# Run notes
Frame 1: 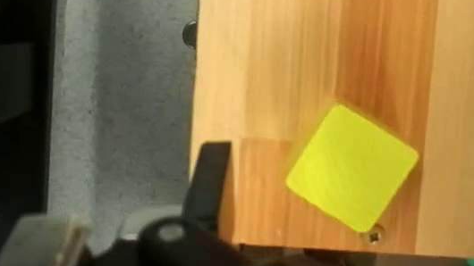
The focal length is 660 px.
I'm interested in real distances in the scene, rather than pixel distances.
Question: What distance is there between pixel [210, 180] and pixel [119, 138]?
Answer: Around 683 millimetres.

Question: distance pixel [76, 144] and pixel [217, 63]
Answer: 618 millimetres

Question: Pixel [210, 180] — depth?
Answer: 137 millimetres.

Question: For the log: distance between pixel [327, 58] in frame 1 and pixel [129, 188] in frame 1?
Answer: Looks like 623 millimetres.

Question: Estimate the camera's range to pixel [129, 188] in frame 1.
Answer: 818 millimetres from the camera.

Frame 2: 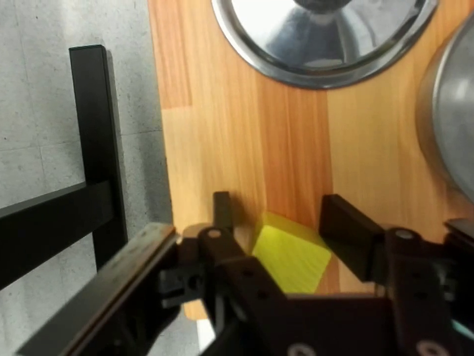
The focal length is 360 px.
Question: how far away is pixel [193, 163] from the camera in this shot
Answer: That's 181 millimetres.

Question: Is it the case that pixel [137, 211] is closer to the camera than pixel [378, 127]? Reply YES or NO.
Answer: NO.

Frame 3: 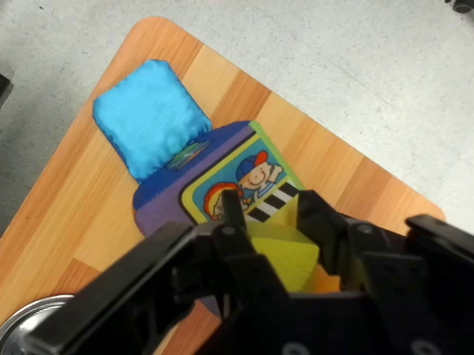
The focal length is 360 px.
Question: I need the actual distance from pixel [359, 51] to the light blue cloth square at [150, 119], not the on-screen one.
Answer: That's roughly 788 millimetres.

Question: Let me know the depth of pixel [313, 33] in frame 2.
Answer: Its depth is about 166 millimetres.

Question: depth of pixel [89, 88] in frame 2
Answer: The depth is 703 millimetres.

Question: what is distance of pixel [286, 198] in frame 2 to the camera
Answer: 161 millimetres from the camera.

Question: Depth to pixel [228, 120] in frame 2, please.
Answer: Its depth is about 180 millimetres.

